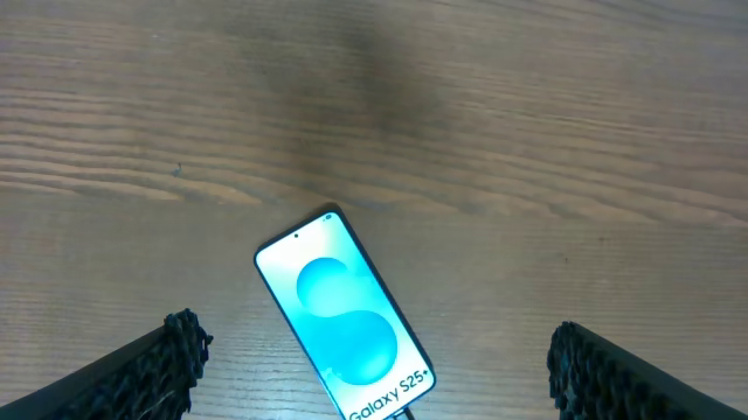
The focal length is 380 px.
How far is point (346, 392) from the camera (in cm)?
27.8
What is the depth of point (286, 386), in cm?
28.1
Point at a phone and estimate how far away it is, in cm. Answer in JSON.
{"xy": [357, 338], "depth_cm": 28.3}
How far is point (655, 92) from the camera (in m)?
0.354
